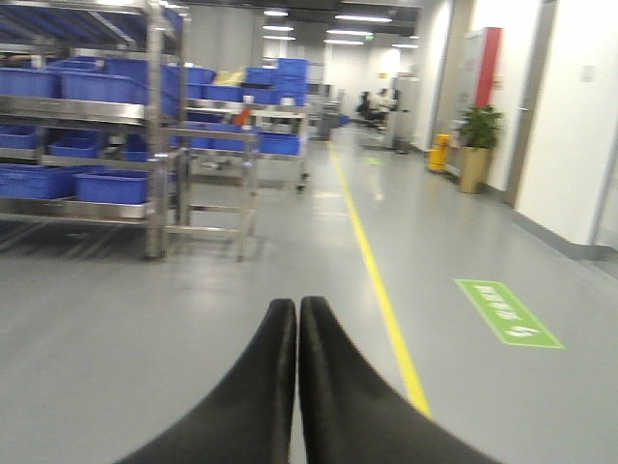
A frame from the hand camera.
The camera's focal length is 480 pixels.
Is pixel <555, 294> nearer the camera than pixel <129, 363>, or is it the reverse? pixel <129, 363>
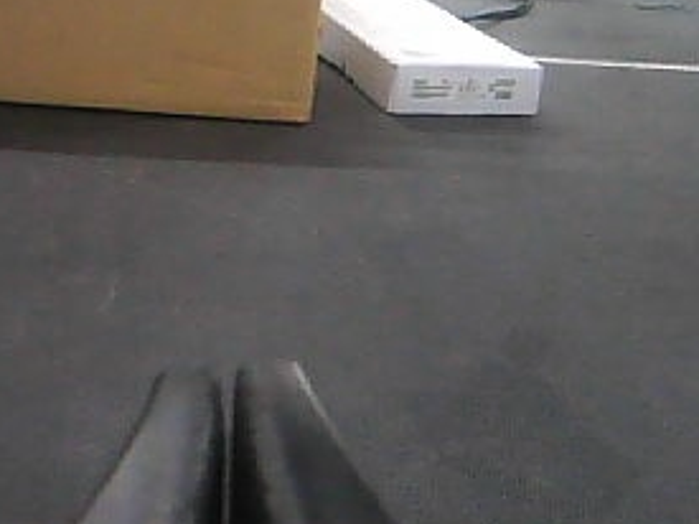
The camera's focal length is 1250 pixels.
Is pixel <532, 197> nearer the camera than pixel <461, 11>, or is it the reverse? pixel <532, 197>
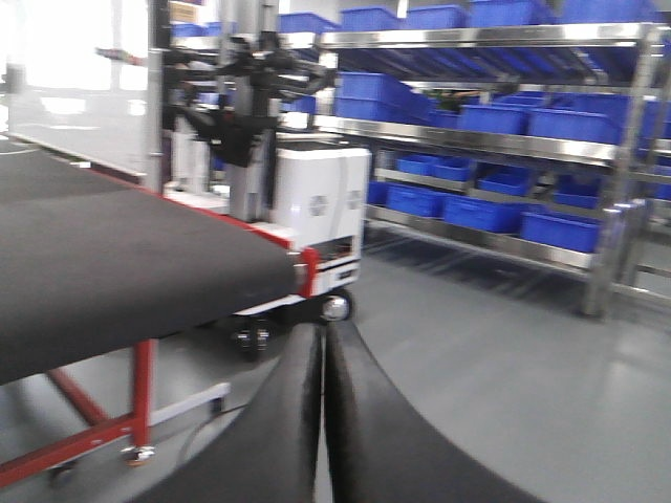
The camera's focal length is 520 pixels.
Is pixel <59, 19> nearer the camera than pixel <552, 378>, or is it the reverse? pixel <59, 19>
